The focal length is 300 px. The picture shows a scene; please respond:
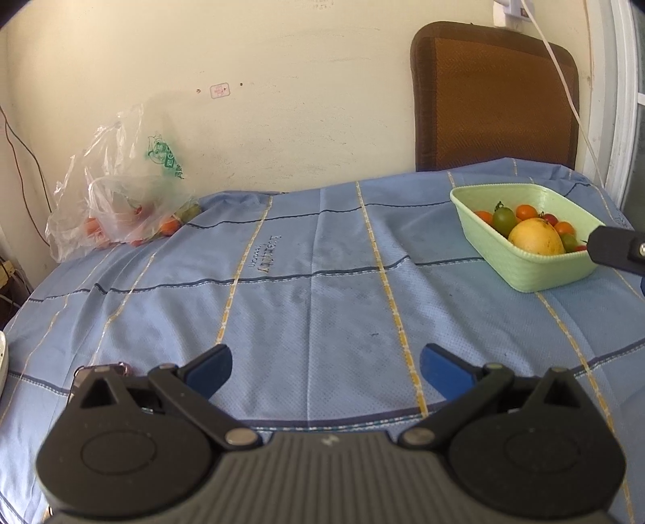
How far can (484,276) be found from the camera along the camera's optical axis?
27.6 centimetres

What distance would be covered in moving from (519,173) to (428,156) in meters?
0.188

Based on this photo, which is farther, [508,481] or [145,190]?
[145,190]

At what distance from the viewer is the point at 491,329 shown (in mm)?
222

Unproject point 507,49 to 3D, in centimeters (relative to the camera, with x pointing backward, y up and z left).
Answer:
(-32.9, 38.7, -30.2)

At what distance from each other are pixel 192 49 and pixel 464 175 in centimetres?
51.1

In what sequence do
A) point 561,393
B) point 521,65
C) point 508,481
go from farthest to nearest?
point 521,65 > point 561,393 > point 508,481

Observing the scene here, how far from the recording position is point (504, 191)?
34.4 centimetres

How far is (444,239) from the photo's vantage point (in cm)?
34.1

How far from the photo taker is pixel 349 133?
18.49 inches

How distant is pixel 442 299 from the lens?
0.826ft

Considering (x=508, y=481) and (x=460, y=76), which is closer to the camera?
(x=508, y=481)

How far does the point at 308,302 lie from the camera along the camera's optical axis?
27.8 centimetres

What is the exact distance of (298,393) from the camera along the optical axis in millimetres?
202

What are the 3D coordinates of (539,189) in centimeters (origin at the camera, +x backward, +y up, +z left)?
(-33.7, 12.4, -29.7)

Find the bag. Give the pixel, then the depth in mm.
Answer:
(120, 210), 375 mm

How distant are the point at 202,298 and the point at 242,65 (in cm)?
37.9

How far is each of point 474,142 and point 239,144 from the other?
0.417 m
